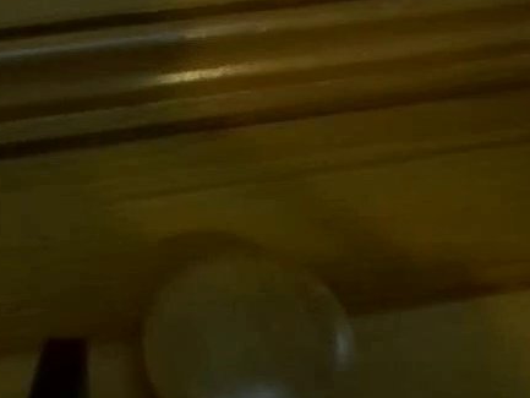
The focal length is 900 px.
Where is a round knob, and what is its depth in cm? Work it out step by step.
Location: (244, 350)
Endpoints: (144, 314), (334, 386)
Span in the image = √((334 − 144)² + (386 − 314)²) = 203 px
Actual span ≈ 4.3 cm
Depth = focal length × actual span ÷ span in the image = 900 × 4.3 ÷ 203 = 19.1 cm
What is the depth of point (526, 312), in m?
0.212
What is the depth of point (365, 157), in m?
0.242
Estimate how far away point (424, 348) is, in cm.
20.6
